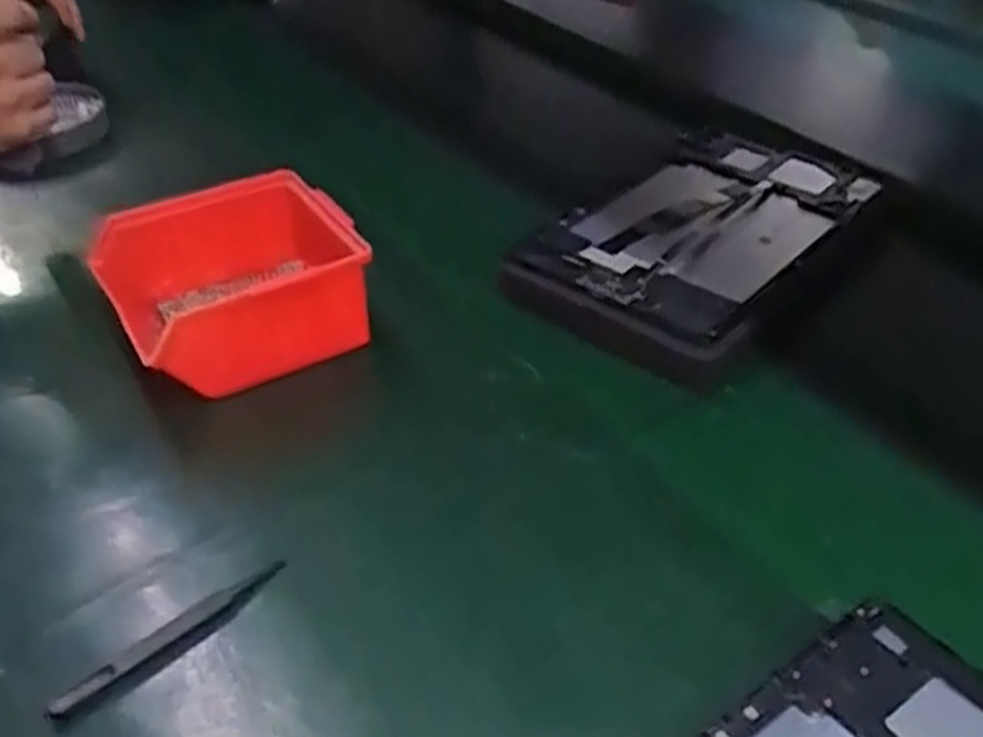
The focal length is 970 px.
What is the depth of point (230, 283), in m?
0.530
